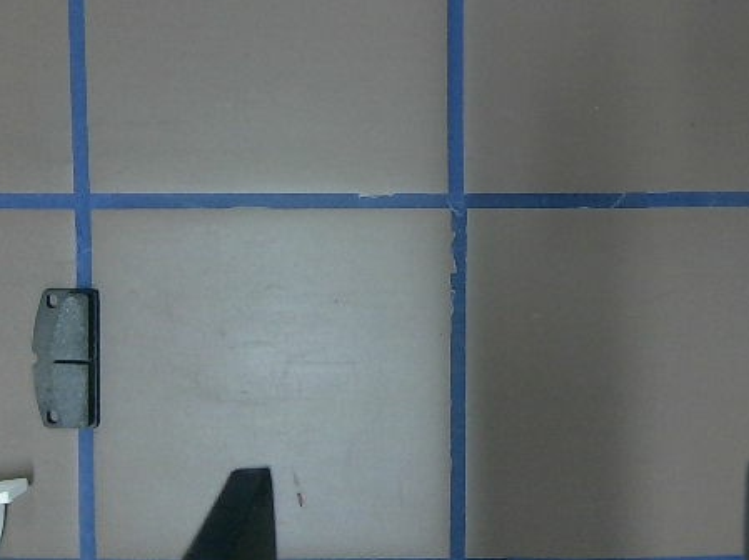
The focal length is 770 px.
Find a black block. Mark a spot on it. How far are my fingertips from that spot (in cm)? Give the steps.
Where the fingertips would meet: at (504, 480), depth ≈ 16.0 cm
Black block: at (65, 357), depth ≈ 48.9 cm
Forward = object depth - fingertip depth = 48.9 - 16.0 = 32.9 cm
Right of the fingertips ≈ -25.2 cm
Down from the fingertips ≈ 4.0 cm
Straight-line distance = √(forward² + right² + down²) = √(32.9² + (-25.2)² + 4.0²) = 41.6 cm
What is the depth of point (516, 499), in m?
0.506
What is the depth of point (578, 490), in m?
0.507
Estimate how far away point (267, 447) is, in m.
0.504
